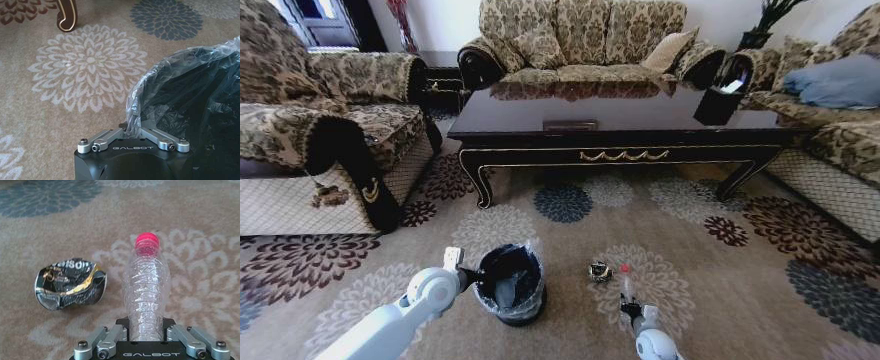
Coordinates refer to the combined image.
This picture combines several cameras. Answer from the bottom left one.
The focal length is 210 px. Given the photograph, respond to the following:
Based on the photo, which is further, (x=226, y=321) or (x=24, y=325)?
(x=24, y=325)

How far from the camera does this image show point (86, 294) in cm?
28.7

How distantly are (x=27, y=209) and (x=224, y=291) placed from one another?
22.26 inches

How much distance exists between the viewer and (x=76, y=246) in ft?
1.466

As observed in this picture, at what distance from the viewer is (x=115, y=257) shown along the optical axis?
405 millimetres

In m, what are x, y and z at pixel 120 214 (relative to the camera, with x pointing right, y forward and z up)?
(0.001, 0.545, 0.144)

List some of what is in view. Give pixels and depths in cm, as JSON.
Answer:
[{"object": "wad", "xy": [69, 284], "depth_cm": 30.3}]

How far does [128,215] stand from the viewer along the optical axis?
1.756 feet

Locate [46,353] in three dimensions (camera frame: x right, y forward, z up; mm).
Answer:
(-91, 261, -105)

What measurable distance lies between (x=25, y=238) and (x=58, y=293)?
261mm

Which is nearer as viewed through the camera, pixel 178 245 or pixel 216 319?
pixel 216 319

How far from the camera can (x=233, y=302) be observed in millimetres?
293

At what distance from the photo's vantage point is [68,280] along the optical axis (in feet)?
1.011

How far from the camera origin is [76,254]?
1.390 ft

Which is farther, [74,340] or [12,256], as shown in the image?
[12,256]

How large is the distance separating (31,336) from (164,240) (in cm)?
30.2

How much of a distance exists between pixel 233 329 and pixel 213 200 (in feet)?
1.410

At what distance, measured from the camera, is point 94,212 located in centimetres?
56.5
